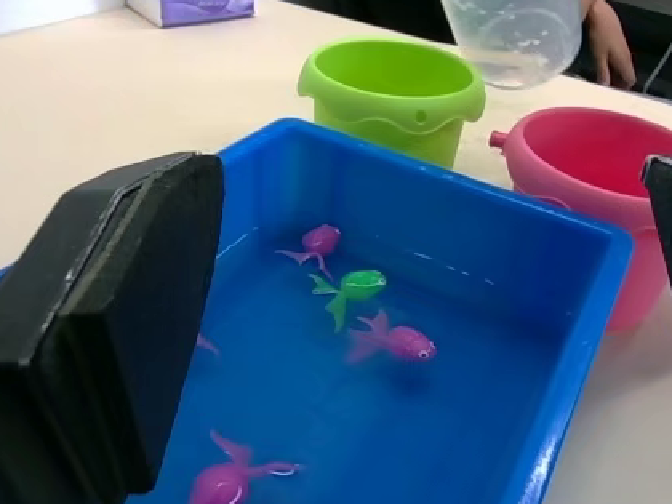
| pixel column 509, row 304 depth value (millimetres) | 302 |
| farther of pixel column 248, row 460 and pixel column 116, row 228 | pixel column 248, row 460 |
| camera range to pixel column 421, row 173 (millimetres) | 302 |
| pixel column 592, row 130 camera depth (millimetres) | 348 |
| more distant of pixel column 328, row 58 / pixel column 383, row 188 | pixel column 328, row 58 |
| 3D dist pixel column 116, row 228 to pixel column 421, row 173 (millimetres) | 245 |
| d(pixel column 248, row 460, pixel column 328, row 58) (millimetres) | 258 |
